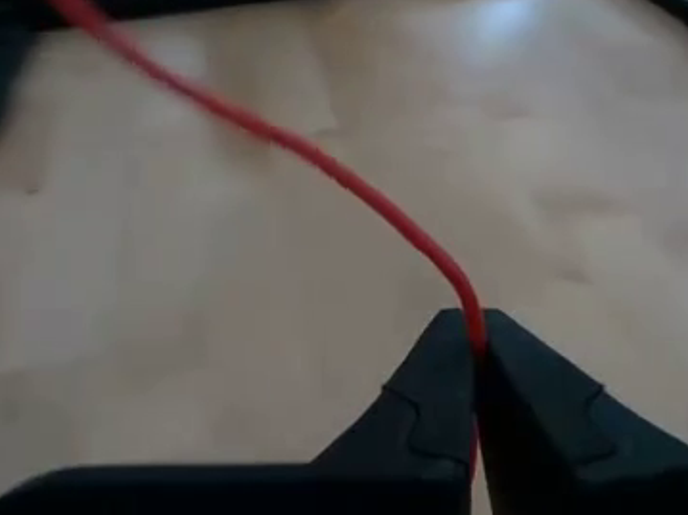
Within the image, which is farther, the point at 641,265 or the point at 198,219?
the point at 198,219

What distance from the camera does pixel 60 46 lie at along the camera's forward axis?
1.704 ft

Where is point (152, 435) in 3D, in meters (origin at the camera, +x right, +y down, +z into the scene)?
(-0.072, 0.068, 0.249)

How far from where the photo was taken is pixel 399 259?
0.307m

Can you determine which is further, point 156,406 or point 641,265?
point 641,265

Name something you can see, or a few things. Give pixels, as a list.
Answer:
- thin red wire (276,133)

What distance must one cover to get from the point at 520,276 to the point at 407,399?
23.2 centimetres

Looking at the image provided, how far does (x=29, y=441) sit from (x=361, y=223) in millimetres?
173

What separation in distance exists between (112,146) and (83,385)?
0.606 ft

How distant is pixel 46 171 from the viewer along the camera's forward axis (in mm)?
388

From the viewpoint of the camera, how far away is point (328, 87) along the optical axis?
1.446ft

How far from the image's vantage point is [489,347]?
86 mm

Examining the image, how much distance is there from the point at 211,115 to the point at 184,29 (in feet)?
0.494

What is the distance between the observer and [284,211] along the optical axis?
0.342 meters

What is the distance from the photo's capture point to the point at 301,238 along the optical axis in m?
0.324

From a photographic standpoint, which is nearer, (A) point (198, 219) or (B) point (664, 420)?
(B) point (664, 420)

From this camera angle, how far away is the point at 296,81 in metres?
0.449

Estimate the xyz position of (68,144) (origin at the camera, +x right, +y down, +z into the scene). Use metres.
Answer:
(-0.172, -0.072, 0.408)
